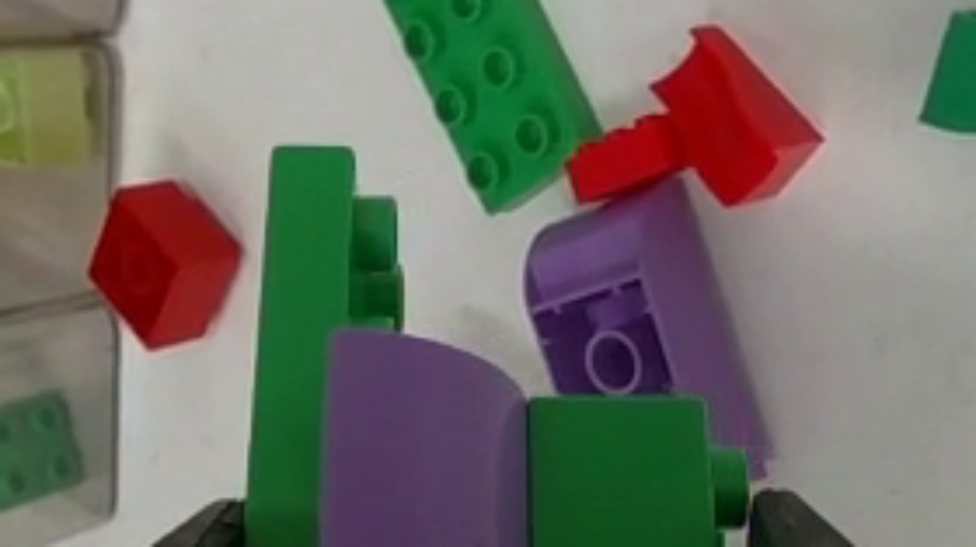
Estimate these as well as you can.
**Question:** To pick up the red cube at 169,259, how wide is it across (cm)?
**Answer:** 3.8 centimeters

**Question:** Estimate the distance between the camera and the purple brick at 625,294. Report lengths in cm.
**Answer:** 27.0 centimeters

